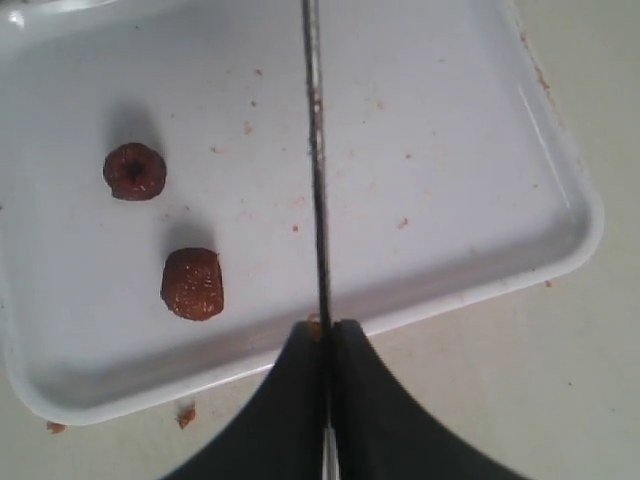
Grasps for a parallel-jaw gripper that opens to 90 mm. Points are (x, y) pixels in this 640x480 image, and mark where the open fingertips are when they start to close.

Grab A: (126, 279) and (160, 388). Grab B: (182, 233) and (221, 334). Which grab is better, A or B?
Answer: B

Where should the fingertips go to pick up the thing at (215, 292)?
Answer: [[140, 289], [247, 281]]

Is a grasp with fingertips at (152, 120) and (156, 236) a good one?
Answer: Yes

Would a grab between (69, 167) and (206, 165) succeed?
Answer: Yes

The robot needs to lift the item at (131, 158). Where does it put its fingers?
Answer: [[95, 212], [181, 143]]

